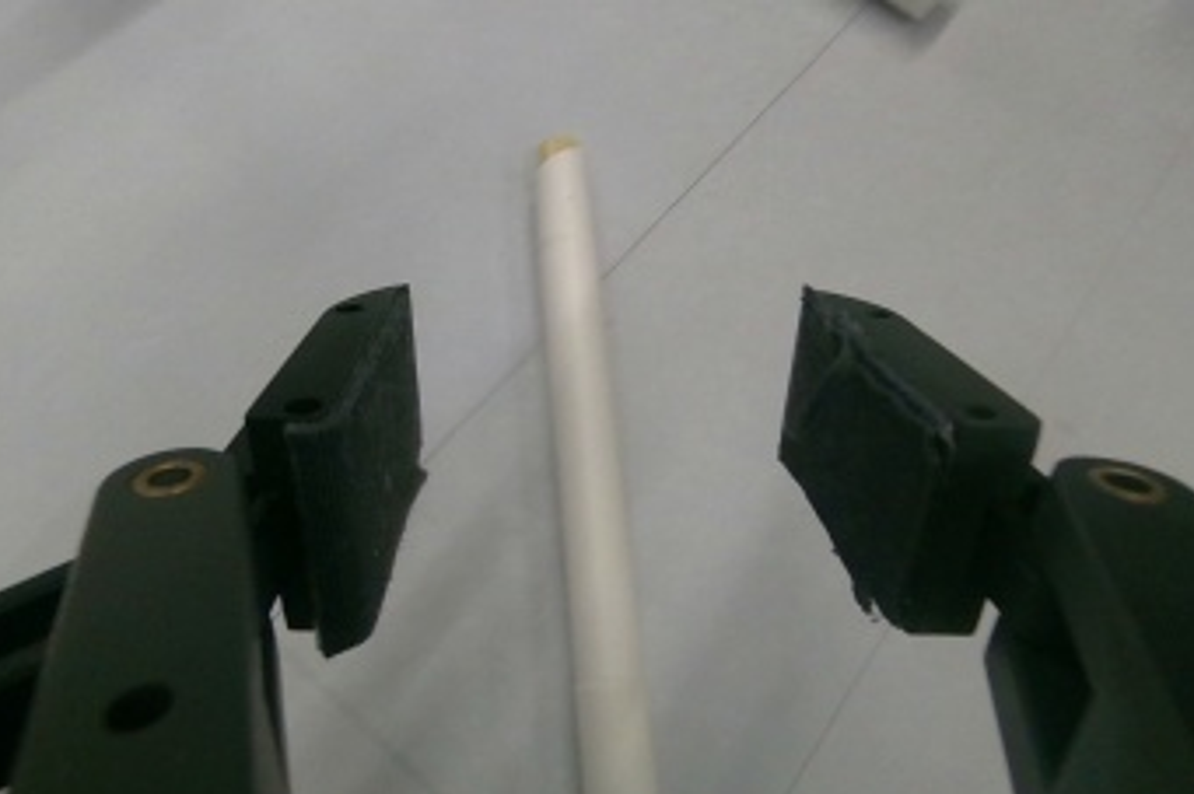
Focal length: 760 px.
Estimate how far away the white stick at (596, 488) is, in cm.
14.7
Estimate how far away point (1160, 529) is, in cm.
6.8
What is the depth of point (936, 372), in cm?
8.6
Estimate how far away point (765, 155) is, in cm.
18.9
